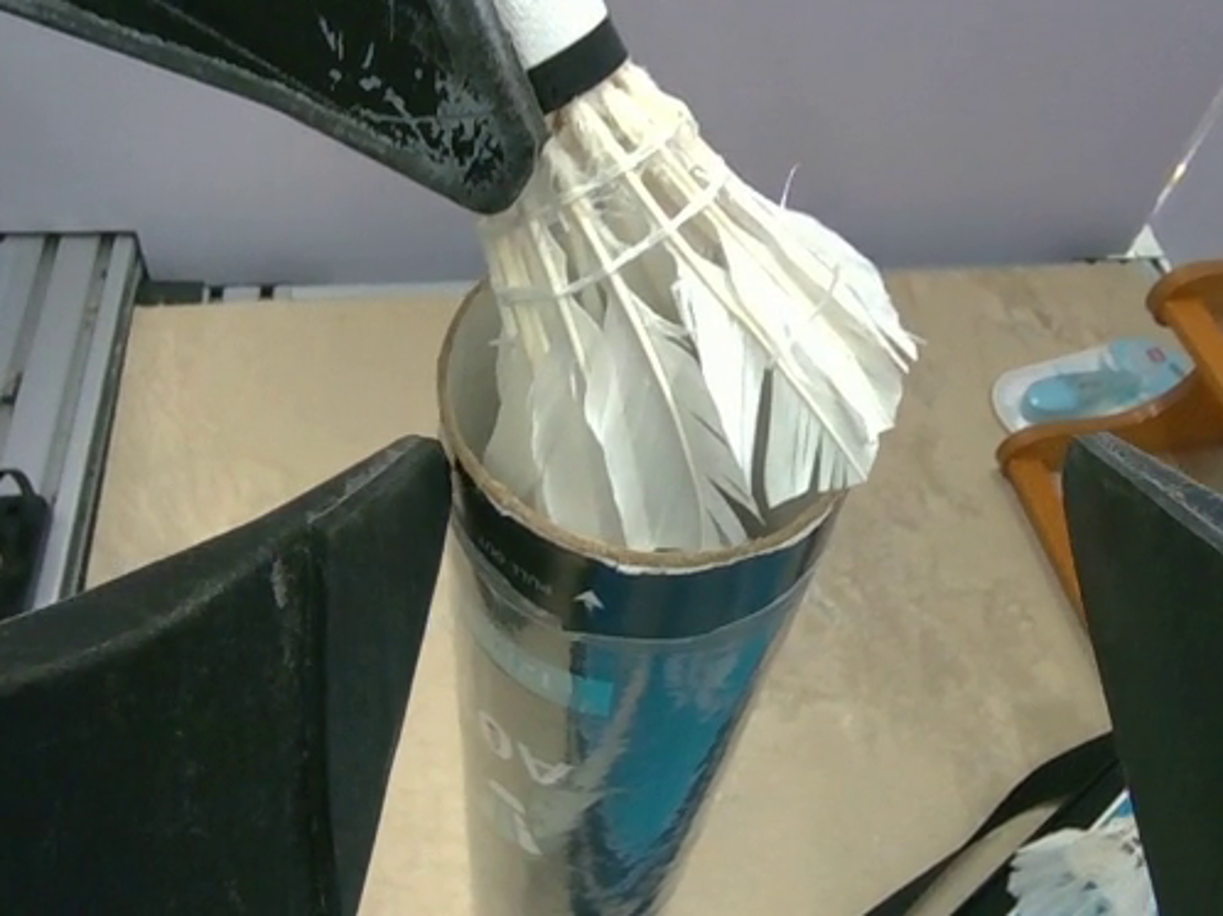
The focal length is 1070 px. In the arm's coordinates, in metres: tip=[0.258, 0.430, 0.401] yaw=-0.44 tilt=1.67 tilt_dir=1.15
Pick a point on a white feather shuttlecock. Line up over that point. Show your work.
White feather shuttlecock: at (706, 345)
Spot straight below the gripper: (754, 452)
Error right in the image: about -0.010 m
Error up in the image: about 0.000 m
Image right, in the arm's axes = (cos(yaw), sin(yaw)) = (cos(-0.44), sin(-0.44)) = (0.905, -0.426)
Image up, in the arm's axes = (-sin(yaw), cos(yaw)) = (0.426, 0.905)
Move = error right * image right + error up * image up = -0.010 * (0.905, -0.426) + 0.000 * (0.426, 0.905) = (-0.009, 0.004) m
Goal = tip + move = (0.258, 0.430) + (-0.009, 0.004) = (0.249, 0.434) m
Distance to move = sqrt((-0.009)^2 + 0.004^2) = 0.010 m
Lined up already (within 0.02 m)? 0.010 < 0.02, so yes
